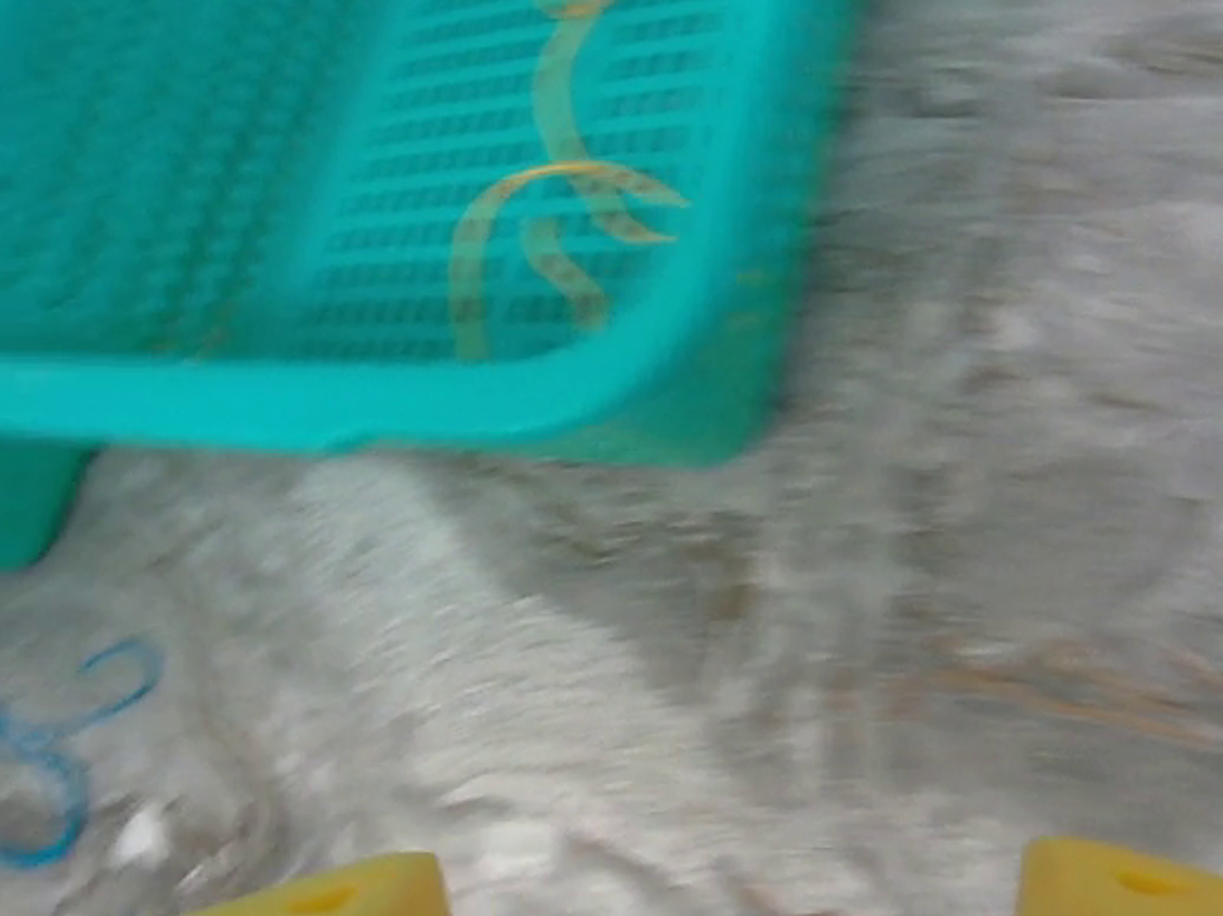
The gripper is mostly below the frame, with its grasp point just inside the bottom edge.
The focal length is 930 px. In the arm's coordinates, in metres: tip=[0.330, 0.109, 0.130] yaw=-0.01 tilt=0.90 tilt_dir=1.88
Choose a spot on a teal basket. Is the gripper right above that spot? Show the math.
Teal basket: pixel (284, 208)
Going straight down, the gripper lands at: (933, 906)
Gap right in the picture ≈ -0.202 m
Gap up in the picture ≈ 0.237 m
Picture right, in the arm's axes = (cos(yaw), sin(yaw)) = (cos(-0.01), sin(-0.01)) = (1.000, -0.010)
Picture up, in the arm's axes = (-sin(yaw), cos(yaw)) = (0.010, 1.000)
Move = gap right × picture right + gap up × picture up = -0.202 × (1.000, -0.010) + 0.237 × (0.010, 1.000) = (-0.200, 0.239) m
Target = tip + move = (0.330, 0.109) + (-0.200, 0.239) = (0.130, 0.348) m
Length of the move = √((-0.200)² + 0.239²) = 0.312 m
Lined up (within 0.02 m)? 0.312 ≥ 0.02, so no
